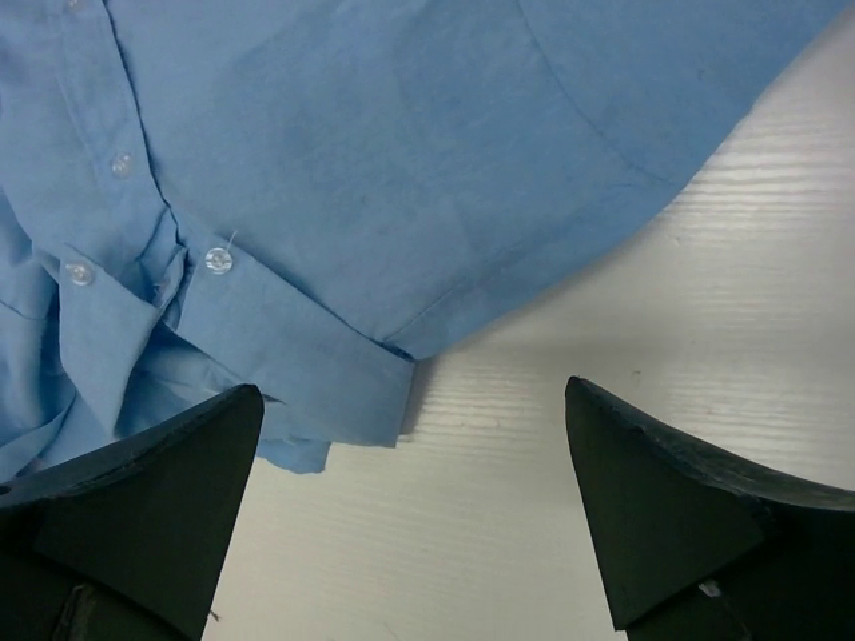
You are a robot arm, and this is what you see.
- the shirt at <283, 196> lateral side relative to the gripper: left
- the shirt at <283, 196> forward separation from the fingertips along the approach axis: 12 cm
